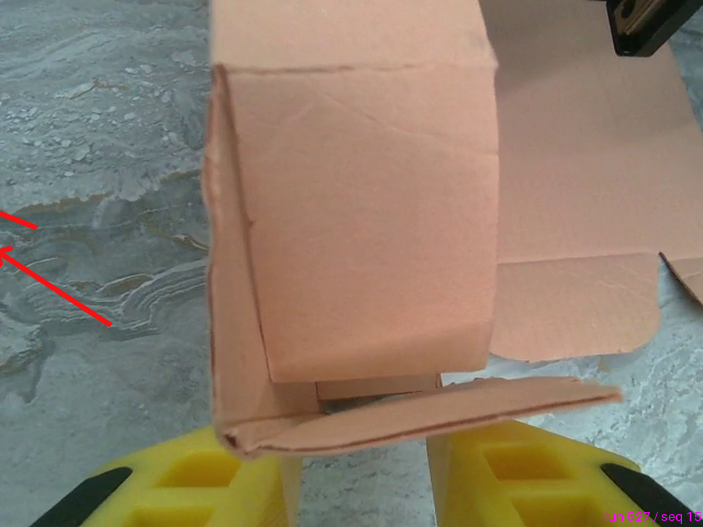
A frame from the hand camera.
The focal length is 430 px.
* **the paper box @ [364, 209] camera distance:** 62 millimeters.
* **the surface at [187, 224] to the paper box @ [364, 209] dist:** 111 millimeters.
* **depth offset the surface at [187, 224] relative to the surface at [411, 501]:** 22 millimeters.
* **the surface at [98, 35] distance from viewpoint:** 177 millimeters.
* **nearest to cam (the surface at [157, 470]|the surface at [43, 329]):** The surface at [157, 470].
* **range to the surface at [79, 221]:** 150 millimeters.
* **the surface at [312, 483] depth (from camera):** 130 millimeters.
